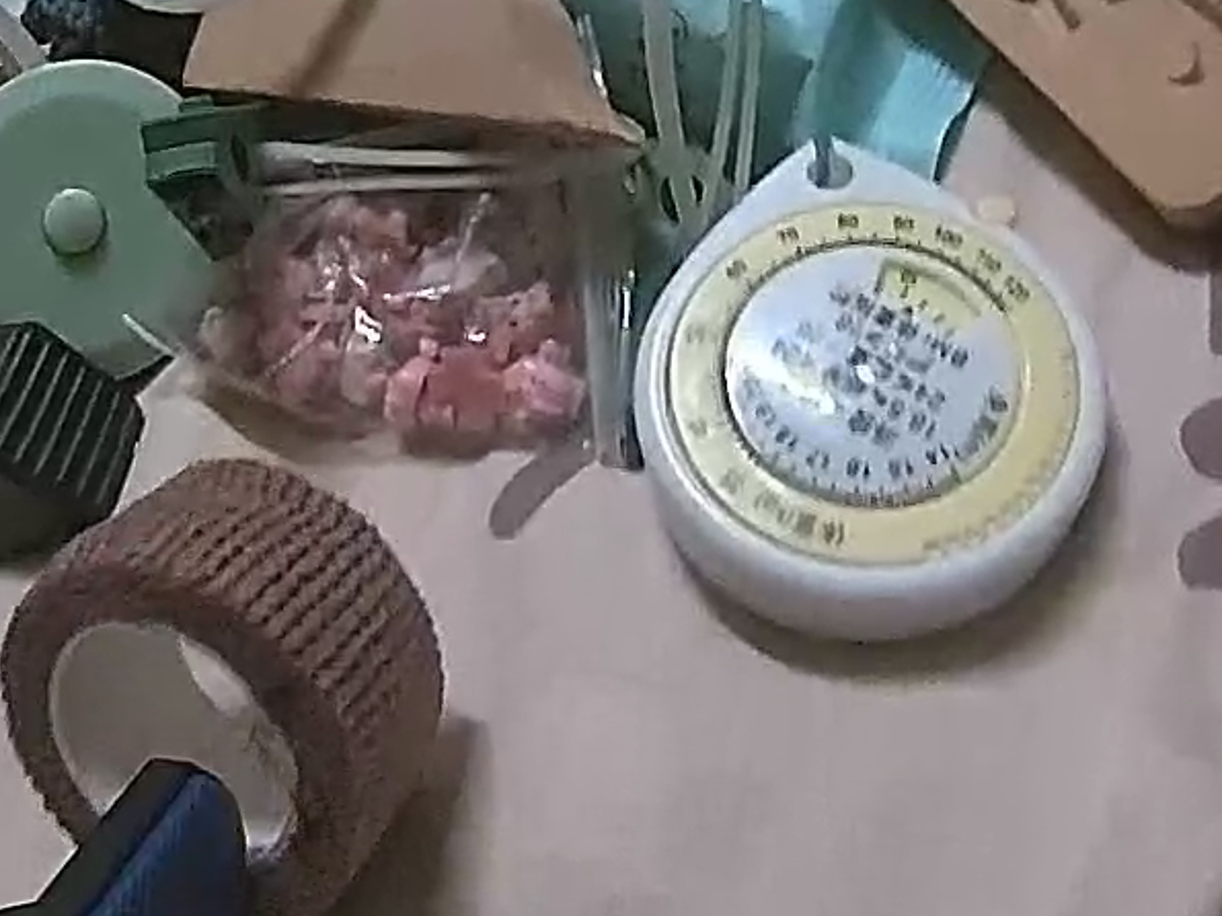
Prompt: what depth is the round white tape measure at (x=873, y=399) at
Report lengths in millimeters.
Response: The round white tape measure at (x=873, y=399) sits about 133 millimeters away.

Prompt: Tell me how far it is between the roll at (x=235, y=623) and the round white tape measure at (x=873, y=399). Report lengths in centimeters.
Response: Roughly 6.8 centimeters.

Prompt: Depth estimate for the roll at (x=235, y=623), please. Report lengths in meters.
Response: That's 0.102 meters.

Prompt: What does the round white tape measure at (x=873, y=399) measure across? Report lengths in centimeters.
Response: Looks like 5.1 centimeters.

